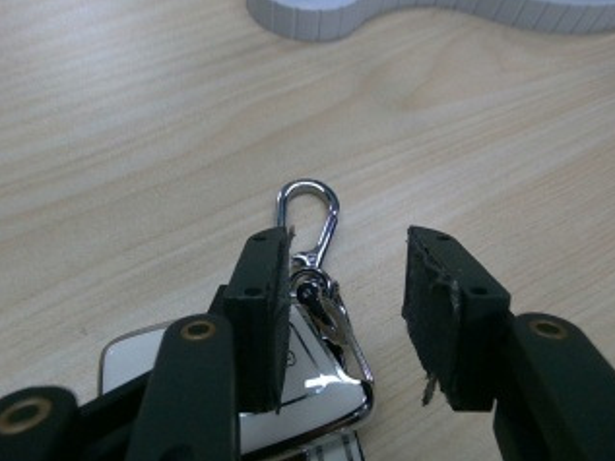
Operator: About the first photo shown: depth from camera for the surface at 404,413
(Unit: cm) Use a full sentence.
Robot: In camera coordinates, the surface at 404,413 has a depth of 12.1cm.
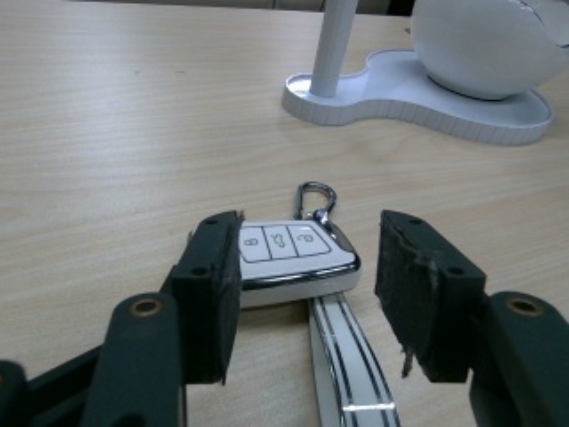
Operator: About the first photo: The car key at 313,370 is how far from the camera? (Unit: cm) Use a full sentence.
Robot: Looking through the camera, the car key at 313,370 is about 10.4cm away.
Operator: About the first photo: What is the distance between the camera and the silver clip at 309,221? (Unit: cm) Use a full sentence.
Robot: Looking through the camera, the silver clip at 309,221 is about 14.9cm away.
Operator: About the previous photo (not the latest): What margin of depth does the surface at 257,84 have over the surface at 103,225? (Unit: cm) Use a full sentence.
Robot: The surface at 257,84 is farther from the camera than the surface at 103,225 by 3.3cm.
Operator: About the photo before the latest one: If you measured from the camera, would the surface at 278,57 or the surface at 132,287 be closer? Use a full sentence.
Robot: Comparing the surface at 278,57 and the surface at 132,287, the smaller distance from the camera belongs to the surface at 132,287.
